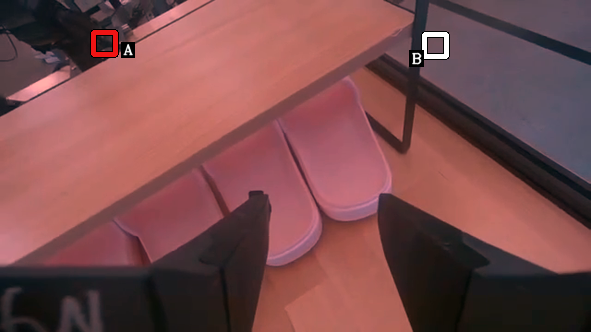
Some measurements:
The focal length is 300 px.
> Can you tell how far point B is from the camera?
165.6 cm.
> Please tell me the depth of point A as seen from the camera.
54.7 cm.
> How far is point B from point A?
164.8 cm.
